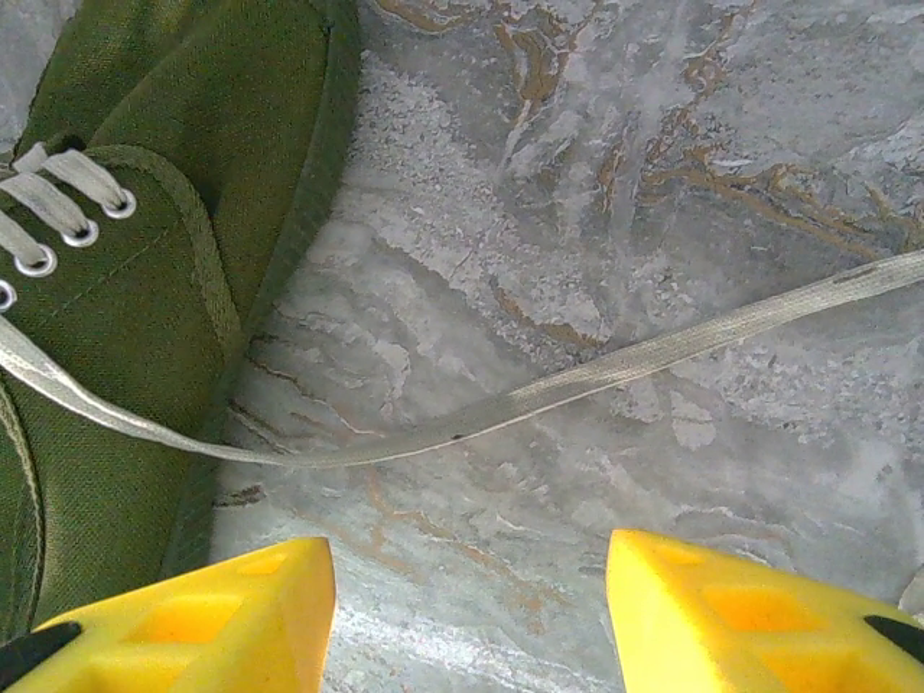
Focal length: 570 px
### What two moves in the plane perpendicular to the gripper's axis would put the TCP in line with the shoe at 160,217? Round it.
left 8 cm, up 4 cm

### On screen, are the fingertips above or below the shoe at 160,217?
below

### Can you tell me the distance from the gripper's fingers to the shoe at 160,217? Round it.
12 cm

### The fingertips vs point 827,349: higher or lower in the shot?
lower

